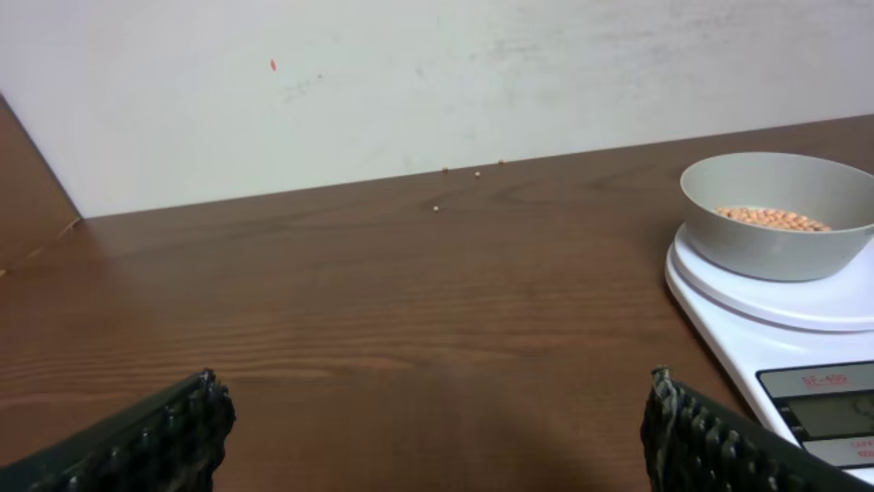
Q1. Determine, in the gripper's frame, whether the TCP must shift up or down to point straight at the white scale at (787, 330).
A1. Down.

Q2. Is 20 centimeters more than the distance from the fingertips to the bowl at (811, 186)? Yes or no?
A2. No.

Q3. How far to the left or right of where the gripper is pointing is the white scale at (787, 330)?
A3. 21.2 centimeters to the right.

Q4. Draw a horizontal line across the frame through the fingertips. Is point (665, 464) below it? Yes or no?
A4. Yes.

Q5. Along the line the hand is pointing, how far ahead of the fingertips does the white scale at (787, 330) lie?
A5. 14.8 centimeters.

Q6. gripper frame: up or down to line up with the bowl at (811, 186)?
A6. Down.

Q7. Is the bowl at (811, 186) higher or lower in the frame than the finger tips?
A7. Higher.

